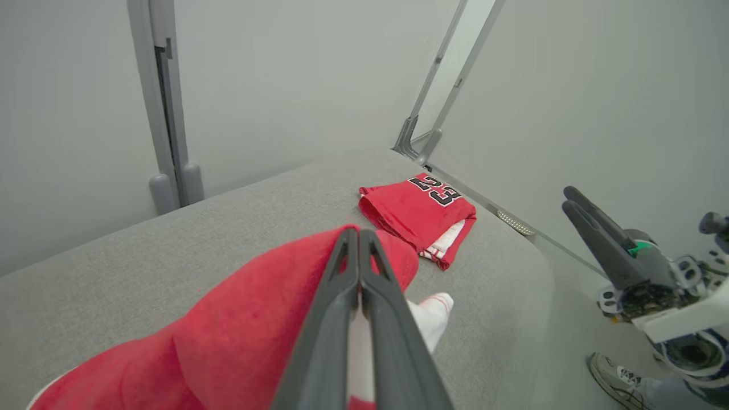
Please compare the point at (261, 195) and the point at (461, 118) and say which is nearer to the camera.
point at (261, 195)
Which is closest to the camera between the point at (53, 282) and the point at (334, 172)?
point at (53, 282)
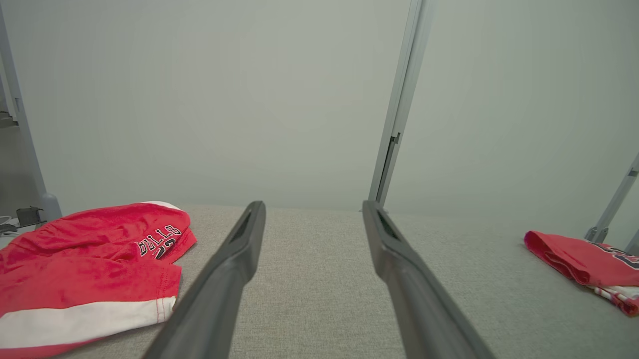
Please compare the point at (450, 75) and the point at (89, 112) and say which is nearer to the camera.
point at (89, 112)
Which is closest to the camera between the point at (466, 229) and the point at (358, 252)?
point at (358, 252)
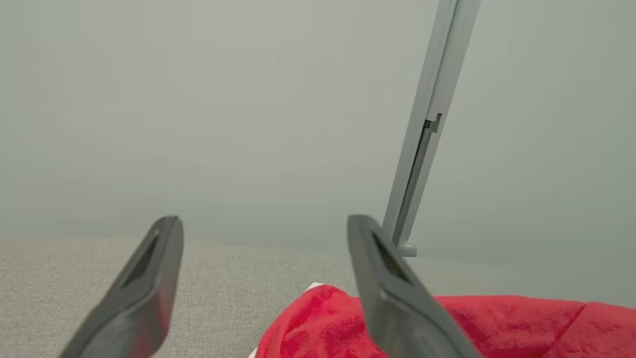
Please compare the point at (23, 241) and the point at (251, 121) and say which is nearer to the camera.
point at (23, 241)
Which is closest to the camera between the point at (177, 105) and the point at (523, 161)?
point at (177, 105)
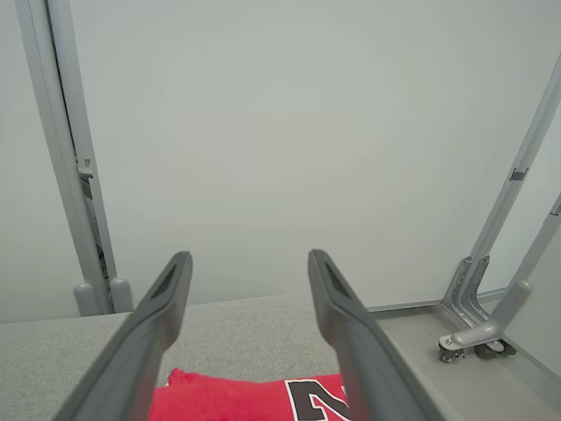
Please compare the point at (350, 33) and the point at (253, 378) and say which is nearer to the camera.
point at (253, 378)
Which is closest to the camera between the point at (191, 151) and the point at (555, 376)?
point at (191, 151)
